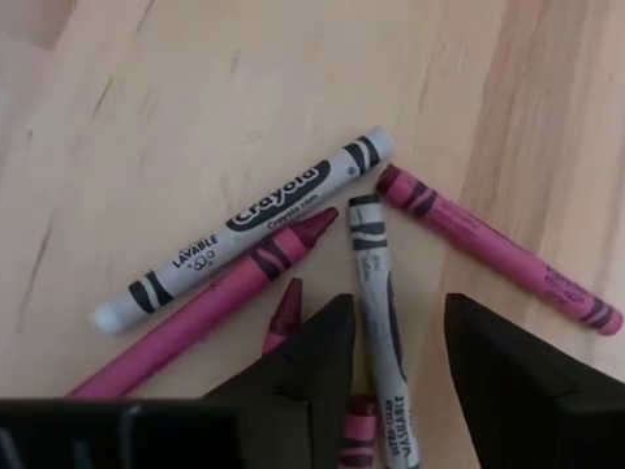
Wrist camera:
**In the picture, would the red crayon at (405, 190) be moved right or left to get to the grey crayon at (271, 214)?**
Left.

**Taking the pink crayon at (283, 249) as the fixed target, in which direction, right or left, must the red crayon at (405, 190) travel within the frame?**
Left.

